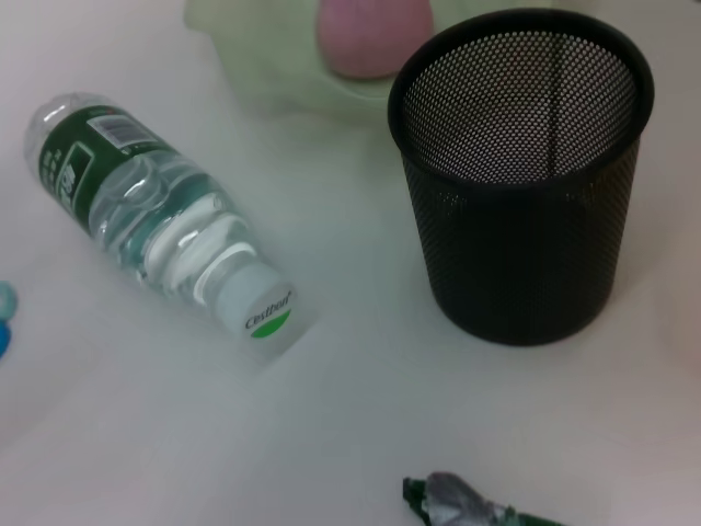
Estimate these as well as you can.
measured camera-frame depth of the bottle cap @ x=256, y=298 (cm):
27
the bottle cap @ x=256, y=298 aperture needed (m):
0.03
